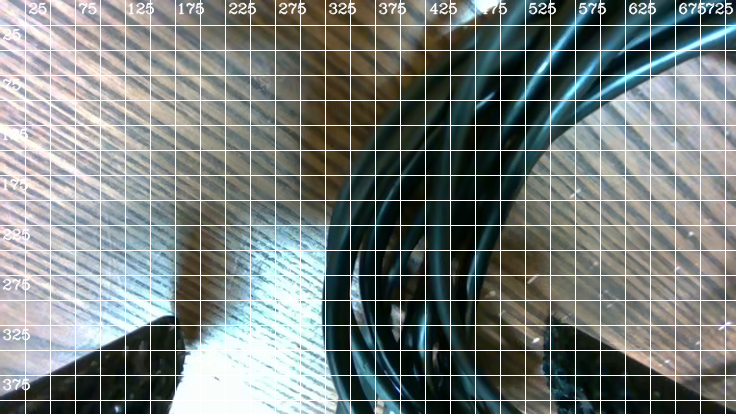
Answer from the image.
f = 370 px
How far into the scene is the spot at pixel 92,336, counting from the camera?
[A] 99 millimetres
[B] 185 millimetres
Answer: A
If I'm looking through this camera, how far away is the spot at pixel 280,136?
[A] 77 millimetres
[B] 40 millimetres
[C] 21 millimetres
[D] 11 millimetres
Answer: A
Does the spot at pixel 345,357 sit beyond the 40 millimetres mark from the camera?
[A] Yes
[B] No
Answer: A
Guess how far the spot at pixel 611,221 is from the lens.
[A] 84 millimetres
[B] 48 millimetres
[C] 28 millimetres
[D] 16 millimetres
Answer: A
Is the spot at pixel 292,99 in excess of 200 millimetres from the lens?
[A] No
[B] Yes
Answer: A
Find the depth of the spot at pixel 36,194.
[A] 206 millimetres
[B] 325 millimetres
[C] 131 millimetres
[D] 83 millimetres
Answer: D
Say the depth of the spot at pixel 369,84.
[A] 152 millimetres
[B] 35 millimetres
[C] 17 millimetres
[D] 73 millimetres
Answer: D
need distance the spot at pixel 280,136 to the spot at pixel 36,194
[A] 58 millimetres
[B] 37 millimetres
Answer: A
